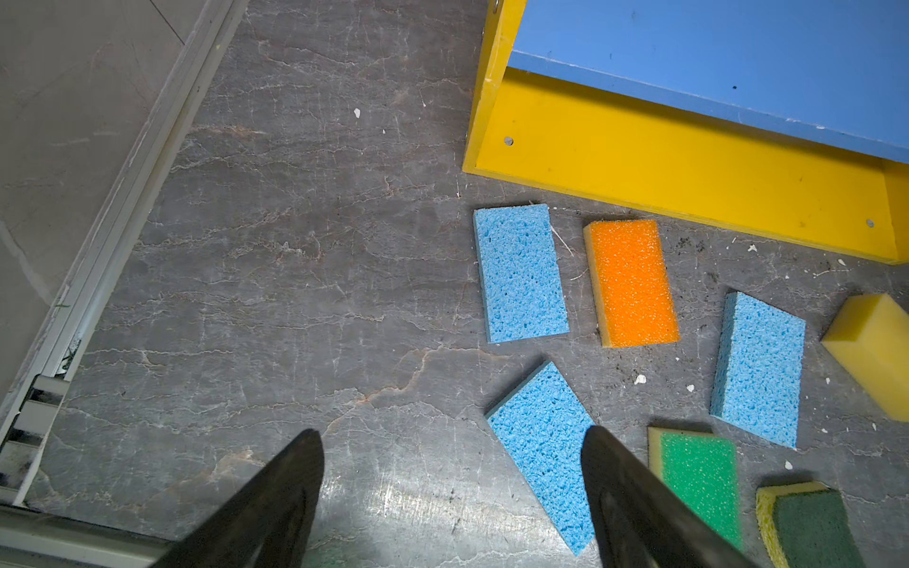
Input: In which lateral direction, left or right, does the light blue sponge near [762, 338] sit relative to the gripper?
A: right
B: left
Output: A
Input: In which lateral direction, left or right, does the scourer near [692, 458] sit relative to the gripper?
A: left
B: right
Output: B
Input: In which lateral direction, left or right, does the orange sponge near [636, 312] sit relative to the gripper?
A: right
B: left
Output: A
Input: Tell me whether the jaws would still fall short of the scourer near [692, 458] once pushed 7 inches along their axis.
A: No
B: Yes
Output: A
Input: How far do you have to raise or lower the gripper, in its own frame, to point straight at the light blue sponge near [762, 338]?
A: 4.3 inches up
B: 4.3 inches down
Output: B
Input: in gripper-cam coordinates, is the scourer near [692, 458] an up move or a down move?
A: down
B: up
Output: A
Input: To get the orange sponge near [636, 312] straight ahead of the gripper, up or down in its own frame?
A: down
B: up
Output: A
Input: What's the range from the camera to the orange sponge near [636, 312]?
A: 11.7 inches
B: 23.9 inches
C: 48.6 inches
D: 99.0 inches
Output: A
